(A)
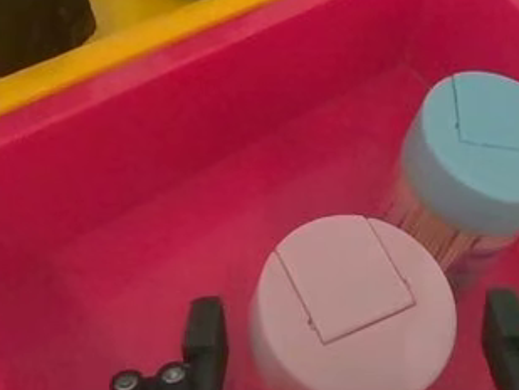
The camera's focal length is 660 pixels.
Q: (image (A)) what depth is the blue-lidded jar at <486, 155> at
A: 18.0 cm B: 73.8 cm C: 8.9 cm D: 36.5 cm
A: A: 18.0 cm
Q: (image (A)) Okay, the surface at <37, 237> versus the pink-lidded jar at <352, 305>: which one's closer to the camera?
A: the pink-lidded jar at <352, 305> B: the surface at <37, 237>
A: A: the pink-lidded jar at <352, 305>
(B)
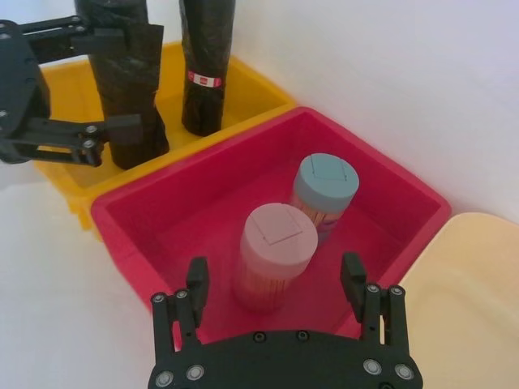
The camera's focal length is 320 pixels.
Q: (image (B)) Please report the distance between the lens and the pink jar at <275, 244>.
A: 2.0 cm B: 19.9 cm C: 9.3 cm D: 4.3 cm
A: B: 19.9 cm
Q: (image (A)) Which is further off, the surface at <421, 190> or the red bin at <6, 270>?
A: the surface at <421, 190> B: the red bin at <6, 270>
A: B: the red bin at <6, 270>
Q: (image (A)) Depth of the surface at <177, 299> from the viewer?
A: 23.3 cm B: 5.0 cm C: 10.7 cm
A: A: 23.3 cm
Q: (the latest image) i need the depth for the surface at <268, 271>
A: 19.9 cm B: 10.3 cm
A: A: 19.9 cm
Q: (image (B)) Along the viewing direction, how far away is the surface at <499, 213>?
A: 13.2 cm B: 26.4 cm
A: B: 26.4 cm
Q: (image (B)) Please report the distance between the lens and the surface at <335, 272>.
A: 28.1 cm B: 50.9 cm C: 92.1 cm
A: A: 28.1 cm
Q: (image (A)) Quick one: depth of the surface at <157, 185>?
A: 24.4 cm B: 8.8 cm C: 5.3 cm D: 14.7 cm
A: A: 24.4 cm
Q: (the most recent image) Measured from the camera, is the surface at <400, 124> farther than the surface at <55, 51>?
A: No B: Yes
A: B: Yes
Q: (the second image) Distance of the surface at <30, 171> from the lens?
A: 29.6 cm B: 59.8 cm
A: A: 29.6 cm
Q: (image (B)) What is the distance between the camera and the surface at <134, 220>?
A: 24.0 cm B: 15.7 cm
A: A: 24.0 cm
